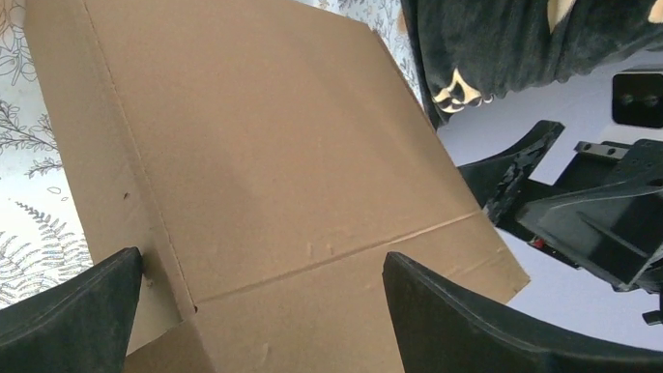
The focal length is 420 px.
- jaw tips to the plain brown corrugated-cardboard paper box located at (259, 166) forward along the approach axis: 44 millimeters
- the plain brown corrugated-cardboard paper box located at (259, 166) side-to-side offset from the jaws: left 3 millimeters
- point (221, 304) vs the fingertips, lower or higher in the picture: lower
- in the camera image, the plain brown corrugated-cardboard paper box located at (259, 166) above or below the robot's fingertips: above
